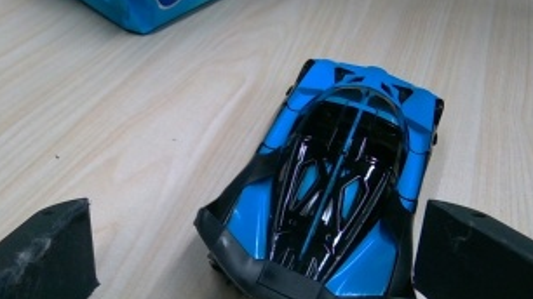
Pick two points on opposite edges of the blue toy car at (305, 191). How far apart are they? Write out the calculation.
Actual size: about 6.6 cm
Endpoints: (231, 183), (415, 205)
Apparent size = sqrt((415 - 231)^2 + (205 - 183)^2) = 185 px
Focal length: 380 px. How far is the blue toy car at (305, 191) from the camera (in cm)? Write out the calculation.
Depth = focal length * actual size / apparent size = 380 * 6.6 / 185 = 13.6 cm
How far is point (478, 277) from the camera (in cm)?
7.7
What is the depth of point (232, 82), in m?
0.212
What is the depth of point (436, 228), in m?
0.088
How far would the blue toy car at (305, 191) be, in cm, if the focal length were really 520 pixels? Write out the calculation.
Depth = focal length * actual size / apparent size = 520 * 6.6 / 185 = 18.6 cm
